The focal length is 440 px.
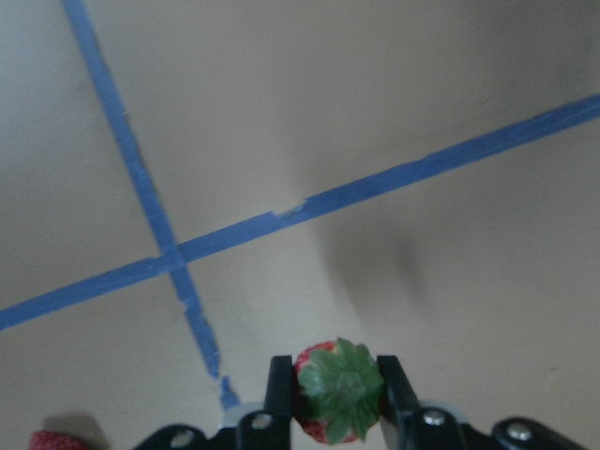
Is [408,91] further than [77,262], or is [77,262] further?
[77,262]

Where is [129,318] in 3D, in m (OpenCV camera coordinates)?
(-0.085, 0.046, 0.216)

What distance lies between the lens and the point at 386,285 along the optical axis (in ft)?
0.673

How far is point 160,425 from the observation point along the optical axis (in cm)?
22.1

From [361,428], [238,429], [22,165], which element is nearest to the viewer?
[238,429]

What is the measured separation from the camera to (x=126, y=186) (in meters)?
0.210

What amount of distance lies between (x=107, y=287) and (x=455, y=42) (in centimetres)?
20.0

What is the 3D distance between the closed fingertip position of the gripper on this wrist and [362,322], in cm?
5.2

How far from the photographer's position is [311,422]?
0.432 feet

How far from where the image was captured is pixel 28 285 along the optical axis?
0.720 feet

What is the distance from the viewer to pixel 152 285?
0.702 ft

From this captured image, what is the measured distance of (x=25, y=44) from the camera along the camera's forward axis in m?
0.208

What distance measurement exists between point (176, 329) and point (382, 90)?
0.494ft

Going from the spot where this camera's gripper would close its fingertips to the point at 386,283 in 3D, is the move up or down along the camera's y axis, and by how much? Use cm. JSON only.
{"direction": "up", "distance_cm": 3.1}

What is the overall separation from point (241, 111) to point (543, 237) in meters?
0.150

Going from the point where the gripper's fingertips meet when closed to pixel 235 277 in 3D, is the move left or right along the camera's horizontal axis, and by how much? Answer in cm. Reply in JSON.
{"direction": "left", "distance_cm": 4.4}

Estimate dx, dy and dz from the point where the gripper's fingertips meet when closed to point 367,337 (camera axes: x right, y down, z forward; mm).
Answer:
(20, -5, 48)

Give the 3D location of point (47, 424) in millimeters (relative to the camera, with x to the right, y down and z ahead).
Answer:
(-132, 103, 226)

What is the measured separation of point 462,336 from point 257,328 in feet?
0.320

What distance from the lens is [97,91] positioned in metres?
0.207

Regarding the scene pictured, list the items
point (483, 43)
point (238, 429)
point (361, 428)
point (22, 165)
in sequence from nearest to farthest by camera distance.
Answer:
1. point (238, 429)
2. point (361, 428)
3. point (483, 43)
4. point (22, 165)

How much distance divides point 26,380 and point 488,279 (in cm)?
23.7

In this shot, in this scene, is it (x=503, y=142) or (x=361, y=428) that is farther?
(x=503, y=142)

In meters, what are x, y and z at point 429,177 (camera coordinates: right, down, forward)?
(0.059, -0.022, 0.199)

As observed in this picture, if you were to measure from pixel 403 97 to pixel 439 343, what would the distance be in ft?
0.379

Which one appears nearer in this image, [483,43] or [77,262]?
[483,43]

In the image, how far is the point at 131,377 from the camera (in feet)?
0.719
